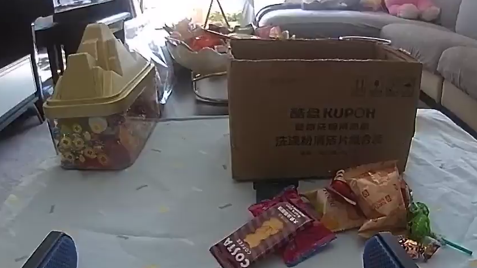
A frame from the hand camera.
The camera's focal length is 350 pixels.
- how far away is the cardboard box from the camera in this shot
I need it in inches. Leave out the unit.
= 14.8
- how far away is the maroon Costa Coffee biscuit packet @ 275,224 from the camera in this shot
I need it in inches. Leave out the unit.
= 12.2
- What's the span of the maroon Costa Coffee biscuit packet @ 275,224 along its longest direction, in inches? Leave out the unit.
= 3.5
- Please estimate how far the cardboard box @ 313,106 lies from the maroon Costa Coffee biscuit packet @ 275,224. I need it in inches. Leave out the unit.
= 5.6
